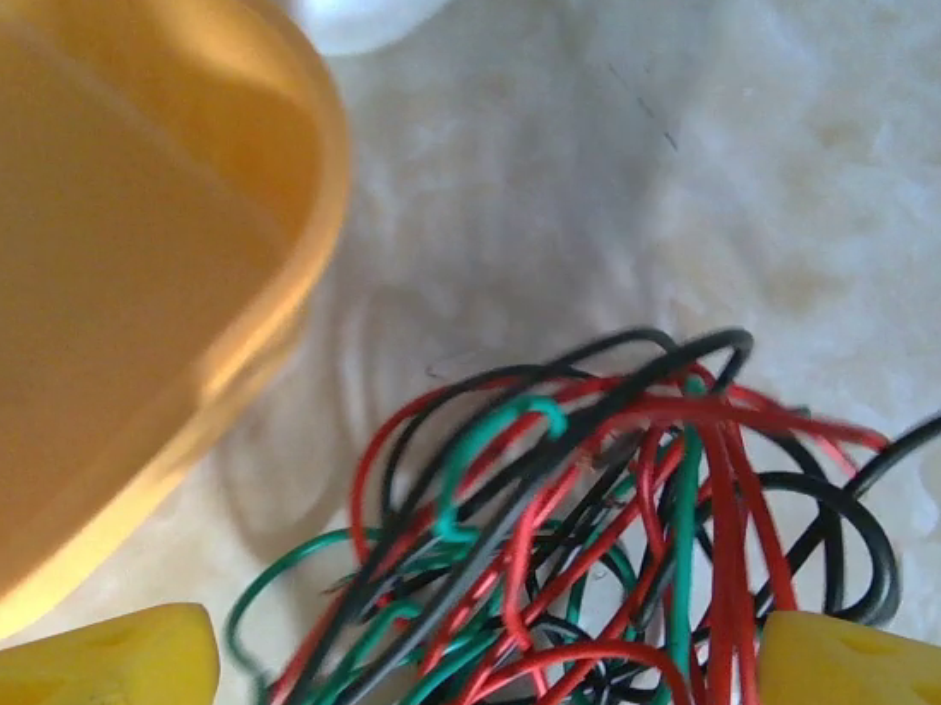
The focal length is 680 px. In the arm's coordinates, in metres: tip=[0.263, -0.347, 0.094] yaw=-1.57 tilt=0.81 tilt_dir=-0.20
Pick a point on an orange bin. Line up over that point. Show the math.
Orange bin: pixel (147, 142)
Where the gripper would land: (432, 638)
Offset right in the image ≈ -0.084 m
Offset up in the image ≈ 0.131 m
Image right, in the arm's axes = (cos(yaw), sin(yaw)) = (cos(-1.57), sin(-1.57)) = (0.001, -1.000)
Image up, in the arm's axes = (-sin(yaw), cos(yaw)) = (1.000, 0.001)
Move = offset right · image right + offset up · image up = -0.084 · (0.001, -1.000) + 0.131 · (1.000, 0.001) = (0.131, 0.084) m
Goal = tip + move = (0.263, -0.347) + (0.131, 0.084) = (0.394, -0.263) m
Distance to move = √(0.131² + 0.084²) = 0.156 m
Lined up before the move (within 0.02 m)? 0.156 ≥ 0.02, so no
